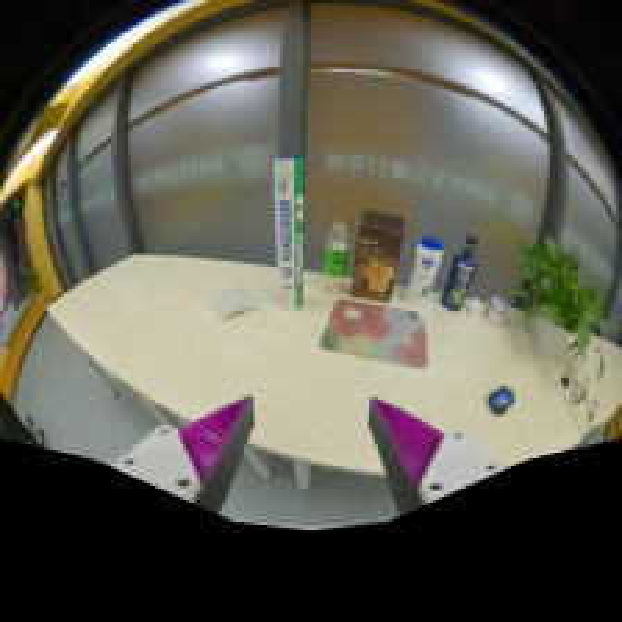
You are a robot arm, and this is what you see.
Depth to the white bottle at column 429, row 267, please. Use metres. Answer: 0.606 metres
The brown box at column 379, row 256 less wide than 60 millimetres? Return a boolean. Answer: false
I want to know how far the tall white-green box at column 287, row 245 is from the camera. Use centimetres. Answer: 54.5 centimetres
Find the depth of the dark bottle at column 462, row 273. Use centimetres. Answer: 58.9 centimetres
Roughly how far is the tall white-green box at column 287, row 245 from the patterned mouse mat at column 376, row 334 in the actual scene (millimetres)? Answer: 300 millimetres
